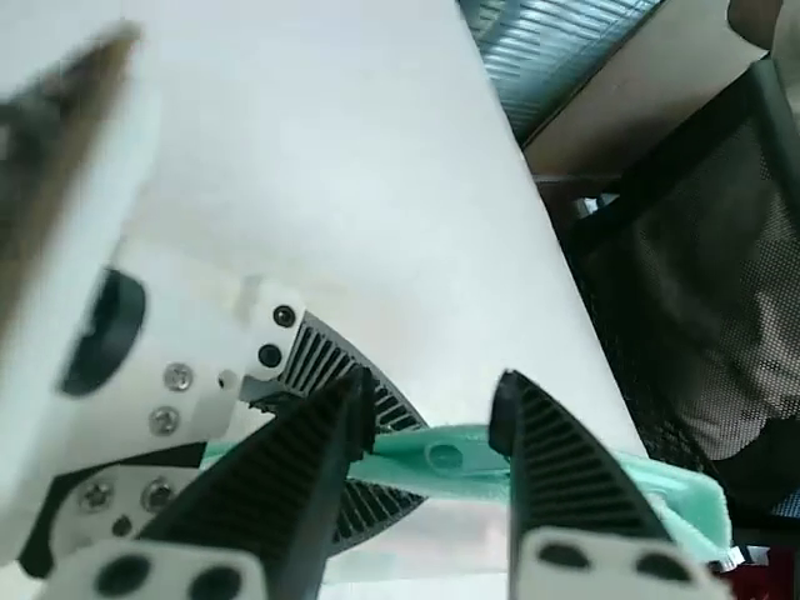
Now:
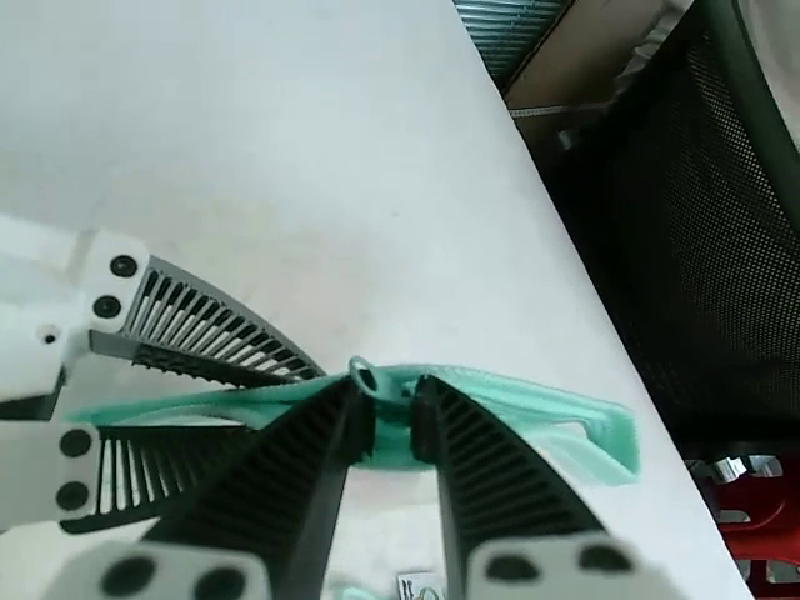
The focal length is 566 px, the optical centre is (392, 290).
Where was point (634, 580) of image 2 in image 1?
on the gripper
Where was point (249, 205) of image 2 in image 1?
[274, 269]
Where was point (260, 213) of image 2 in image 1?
[284, 277]
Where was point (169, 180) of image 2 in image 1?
[199, 238]
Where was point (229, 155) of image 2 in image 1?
[259, 218]
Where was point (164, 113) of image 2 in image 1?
[201, 172]
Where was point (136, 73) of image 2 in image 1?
[179, 132]
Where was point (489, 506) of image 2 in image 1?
on the gripper
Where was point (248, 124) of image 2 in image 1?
[280, 190]
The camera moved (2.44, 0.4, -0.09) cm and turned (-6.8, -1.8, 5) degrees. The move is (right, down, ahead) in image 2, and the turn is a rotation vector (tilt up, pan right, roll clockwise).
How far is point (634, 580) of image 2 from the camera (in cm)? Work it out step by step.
Same point in image 1: it moves with the camera, so can't triangulate
Depth ≈ 7.5 cm
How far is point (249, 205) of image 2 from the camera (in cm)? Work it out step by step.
Same point in image 1: (274, 269)
Lens distortion: small
Without the rotation = (274, 269) rotated by (6.8, 1.8, -5) degrees = (287, 211)
Parallax in x = 287 − 249 = 38 px
Pixels from centre = 287 − 392 = -105 px
Depth = (focal length × move right − pixels from centre × move ahead) ÷ parallax = (566 × 2.44 − (-105) × (-0.09)) ÷ 38 = (1381.04 − 9.45) ÷ 38 = 1371.59 ÷ 38 = 36.1 cm
